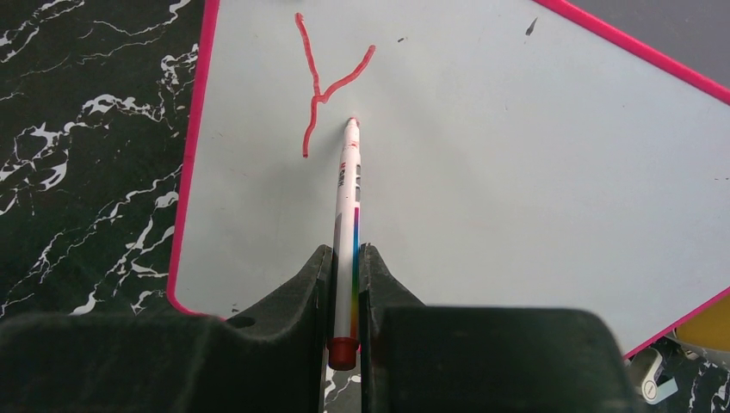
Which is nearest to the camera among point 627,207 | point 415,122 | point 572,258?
point 415,122

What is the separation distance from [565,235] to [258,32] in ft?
0.758

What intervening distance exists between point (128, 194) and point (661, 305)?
1.541 ft

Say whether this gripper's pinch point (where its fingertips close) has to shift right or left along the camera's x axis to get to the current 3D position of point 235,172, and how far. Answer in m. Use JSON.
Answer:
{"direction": "left", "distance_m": 0.071}

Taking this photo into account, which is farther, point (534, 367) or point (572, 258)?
point (572, 258)

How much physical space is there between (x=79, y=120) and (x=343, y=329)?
0.349 meters

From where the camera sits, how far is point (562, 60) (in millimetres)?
187

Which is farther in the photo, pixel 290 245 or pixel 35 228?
pixel 35 228

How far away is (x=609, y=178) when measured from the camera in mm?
231

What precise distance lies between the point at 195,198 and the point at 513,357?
0.236 m

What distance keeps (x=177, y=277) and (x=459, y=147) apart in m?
0.221

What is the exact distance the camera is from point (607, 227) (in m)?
0.256

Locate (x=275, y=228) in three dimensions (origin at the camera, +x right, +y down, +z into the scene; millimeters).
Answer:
(-60, 12, 251)

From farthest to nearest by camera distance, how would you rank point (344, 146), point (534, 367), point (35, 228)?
1. point (35, 228)
2. point (344, 146)
3. point (534, 367)

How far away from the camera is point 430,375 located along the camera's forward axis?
0.101 ft

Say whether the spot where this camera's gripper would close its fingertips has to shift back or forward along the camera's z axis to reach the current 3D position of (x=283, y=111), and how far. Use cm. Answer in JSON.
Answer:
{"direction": "forward", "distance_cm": 5.2}

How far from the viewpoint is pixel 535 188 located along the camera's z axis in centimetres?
23.4

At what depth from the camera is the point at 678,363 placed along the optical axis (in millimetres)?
495

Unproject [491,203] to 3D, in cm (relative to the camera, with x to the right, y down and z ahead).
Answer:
(8.1, -0.5, 24.1)

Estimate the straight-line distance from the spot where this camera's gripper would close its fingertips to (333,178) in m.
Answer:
0.088

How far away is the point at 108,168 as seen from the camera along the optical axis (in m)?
0.329

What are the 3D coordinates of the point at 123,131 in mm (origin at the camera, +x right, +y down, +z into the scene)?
(-222, -73, 339)

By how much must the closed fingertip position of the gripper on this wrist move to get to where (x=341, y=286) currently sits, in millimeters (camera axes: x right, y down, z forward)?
(0, 8, -24)

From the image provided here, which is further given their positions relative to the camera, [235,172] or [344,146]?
[235,172]

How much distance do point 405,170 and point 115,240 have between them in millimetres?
263

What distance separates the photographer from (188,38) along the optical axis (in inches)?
14.77

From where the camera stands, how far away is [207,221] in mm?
246
